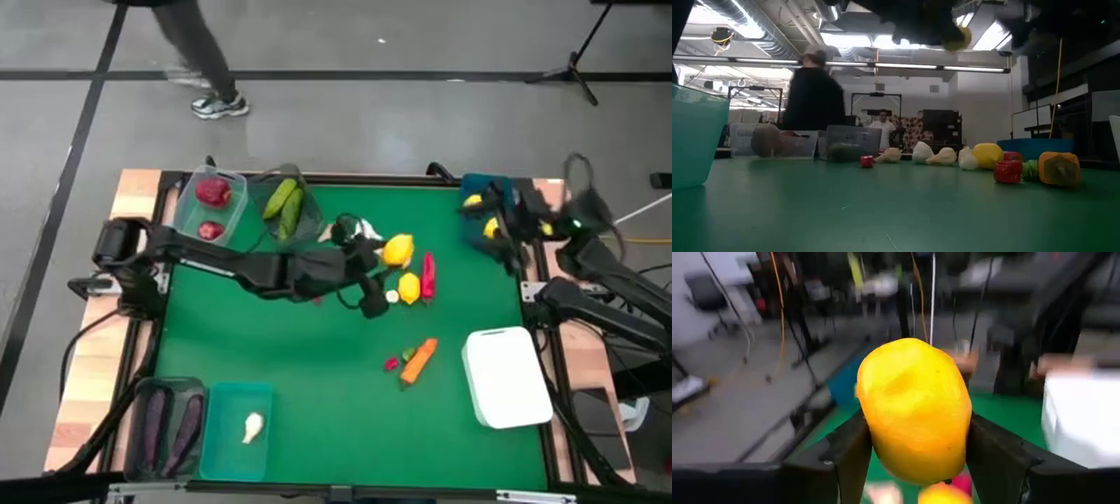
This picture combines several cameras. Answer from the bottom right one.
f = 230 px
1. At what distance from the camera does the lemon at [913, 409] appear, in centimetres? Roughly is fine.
The depth is 8 cm.
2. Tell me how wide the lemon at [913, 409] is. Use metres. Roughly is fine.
The lemon at [913, 409]: about 0.04 m.
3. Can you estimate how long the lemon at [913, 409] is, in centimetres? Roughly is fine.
6 cm end to end.
